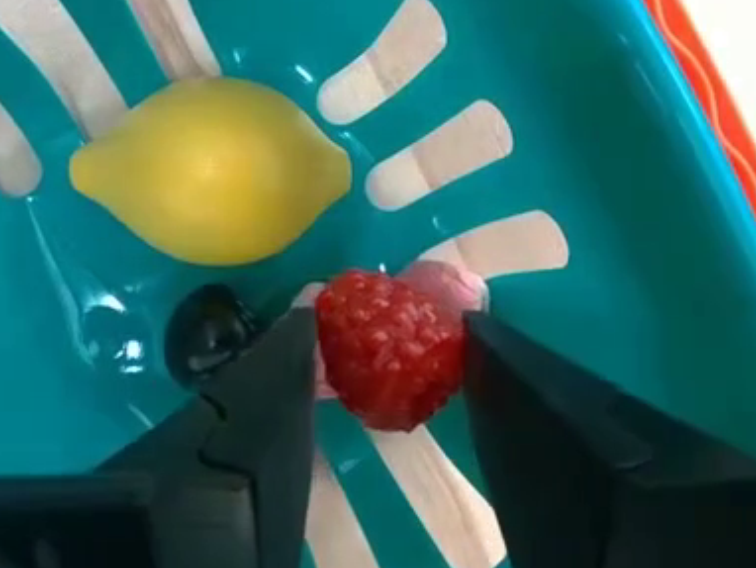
> left/right distance from the fingertips to the dark berry at (210, 329)
Reply in plain English.
For the fingers to line up with the dark berry at (210, 329), the hand should shift 4.4 centimeters to the left.
> Sideways move to line up with the red raspberry at (390, 361), please. Reply in plain English.
Compared with the fingertips, the red raspberry at (390, 361) sits off to the side by 0.3 centimeters to the left.
> Would the gripper still be short of the dark berry at (210, 329) after advancing 7.3 centimeters in the direction it points?
no
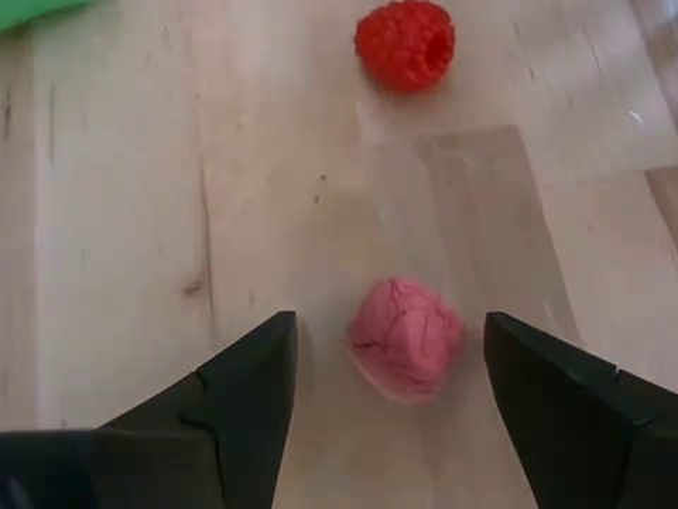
> left/right distance from the fingertips to the small pink lumpy toy fruit at (403, 340)
Reply in plain English.
For the fingers to line up with the small pink lumpy toy fruit at (403, 340), the hand should shift 0.2 centimeters to the left.
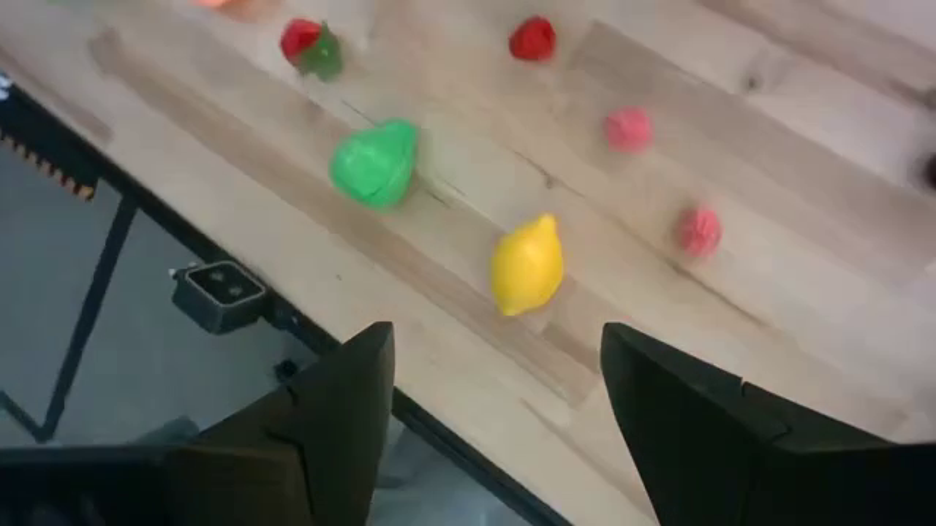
> left/right distance from the fingertips to the lemon at (528, 263)
Reply in plain English.
For the fingers to line up with the lemon at (528, 263), the hand should shift 2.5 centimeters to the right.
